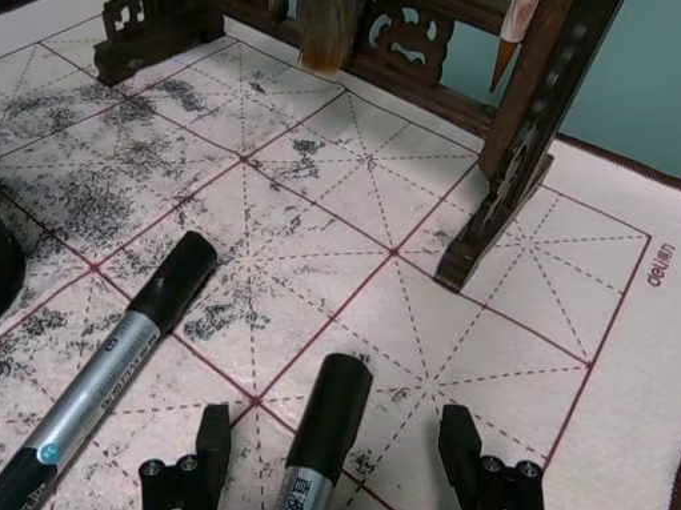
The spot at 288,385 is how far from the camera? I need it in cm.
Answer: 20.7 centimeters.
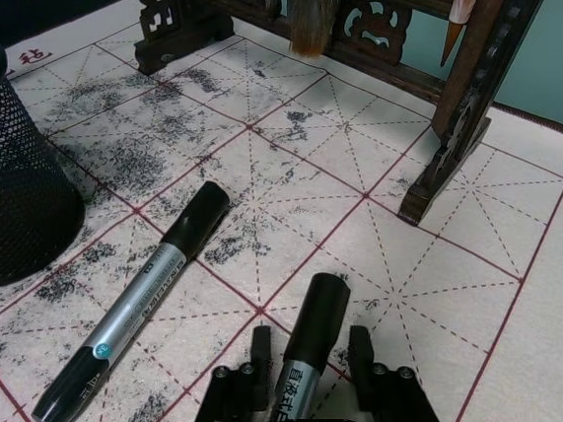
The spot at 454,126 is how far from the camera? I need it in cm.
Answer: 19.1 centimeters.
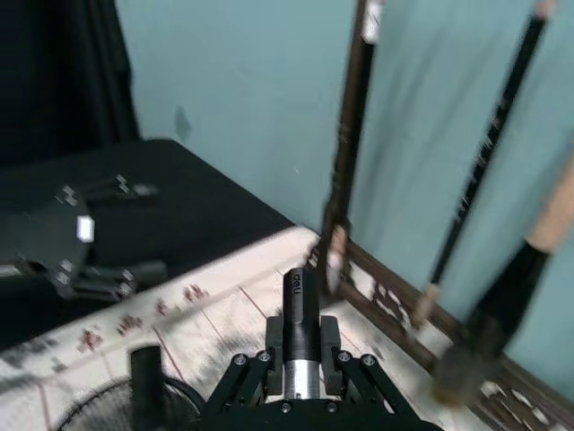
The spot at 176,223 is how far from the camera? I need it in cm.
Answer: 44.1 centimeters.
